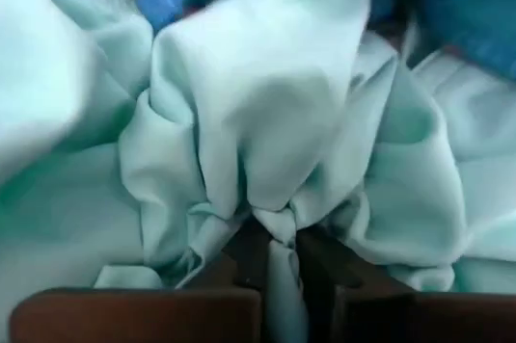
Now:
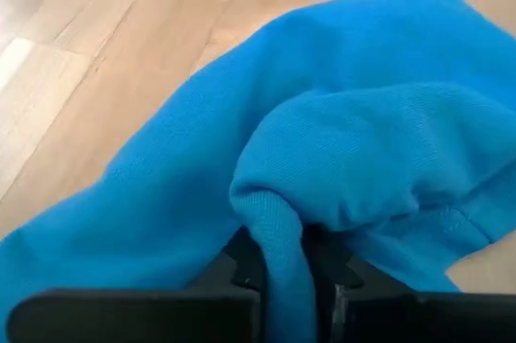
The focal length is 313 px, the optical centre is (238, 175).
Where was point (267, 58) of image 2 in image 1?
out of view
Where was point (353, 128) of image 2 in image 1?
out of view
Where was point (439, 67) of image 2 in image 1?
out of view
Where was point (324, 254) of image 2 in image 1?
on the gripper
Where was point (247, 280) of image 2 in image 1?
on the gripper
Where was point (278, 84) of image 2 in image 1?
out of view
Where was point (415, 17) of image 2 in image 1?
out of view
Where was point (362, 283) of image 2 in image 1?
on the gripper
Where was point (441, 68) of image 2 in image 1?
out of view
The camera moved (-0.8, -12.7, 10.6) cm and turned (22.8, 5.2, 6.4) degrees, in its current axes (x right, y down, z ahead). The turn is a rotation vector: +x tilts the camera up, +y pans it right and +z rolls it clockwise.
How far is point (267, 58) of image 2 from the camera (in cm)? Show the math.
Same point in image 1: out of view, so can't triangulate
Depth by eye ~ 10.3 cm
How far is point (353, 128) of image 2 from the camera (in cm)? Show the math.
Same point in image 1: out of view, so can't triangulate
Depth by eye ~ 9.0 cm
